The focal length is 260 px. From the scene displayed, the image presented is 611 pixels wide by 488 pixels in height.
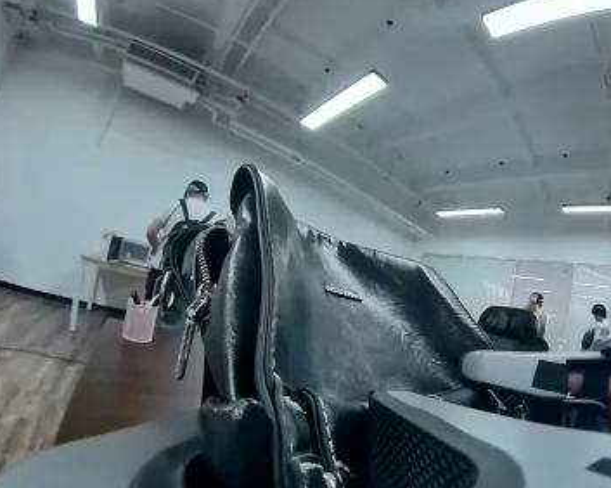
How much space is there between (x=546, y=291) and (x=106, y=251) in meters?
6.23

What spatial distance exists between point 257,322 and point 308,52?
3526 mm

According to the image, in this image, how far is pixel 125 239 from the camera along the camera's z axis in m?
2.33

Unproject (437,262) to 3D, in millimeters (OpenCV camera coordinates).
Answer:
(2902, 373, 5343)

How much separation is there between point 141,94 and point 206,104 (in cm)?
97.7

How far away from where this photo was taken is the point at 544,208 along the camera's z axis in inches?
152.55

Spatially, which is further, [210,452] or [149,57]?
[149,57]

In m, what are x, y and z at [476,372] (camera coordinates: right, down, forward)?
(0.118, 0.088, 0.146)

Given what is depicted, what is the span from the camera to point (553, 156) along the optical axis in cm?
298.9

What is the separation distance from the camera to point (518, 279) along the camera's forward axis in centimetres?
395.8

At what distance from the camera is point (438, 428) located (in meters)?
0.07

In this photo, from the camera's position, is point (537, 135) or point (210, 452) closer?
point (210, 452)

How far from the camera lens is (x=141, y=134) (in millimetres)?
2995

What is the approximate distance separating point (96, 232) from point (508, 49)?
4.98 m

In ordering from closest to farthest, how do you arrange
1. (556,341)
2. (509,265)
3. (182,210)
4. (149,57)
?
1. (182,210)
2. (149,57)
3. (556,341)
4. (509,265)

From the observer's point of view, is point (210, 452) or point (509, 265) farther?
point (509, 265)

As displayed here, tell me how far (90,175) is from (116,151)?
0.43 metres

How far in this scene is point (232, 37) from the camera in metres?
2.39

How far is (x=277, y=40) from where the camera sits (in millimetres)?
2646

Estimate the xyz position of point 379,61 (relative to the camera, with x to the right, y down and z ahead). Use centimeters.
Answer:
(82.8, -214.4, 266.3)

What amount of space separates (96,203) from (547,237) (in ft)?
23.15

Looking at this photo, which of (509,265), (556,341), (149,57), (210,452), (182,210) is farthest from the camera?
(509,265)

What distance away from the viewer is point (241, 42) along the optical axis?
97.79 inches
